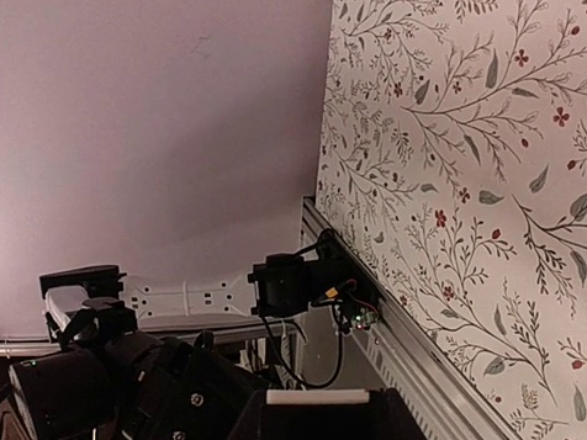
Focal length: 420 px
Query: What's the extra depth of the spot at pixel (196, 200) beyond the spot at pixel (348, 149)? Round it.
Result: 14 centimetres.
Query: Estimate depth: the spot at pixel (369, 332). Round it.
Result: 58 centimetres.
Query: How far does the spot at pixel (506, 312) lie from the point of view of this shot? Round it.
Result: 33 centimetres.
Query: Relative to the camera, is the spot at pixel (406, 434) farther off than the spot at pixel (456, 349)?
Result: No.
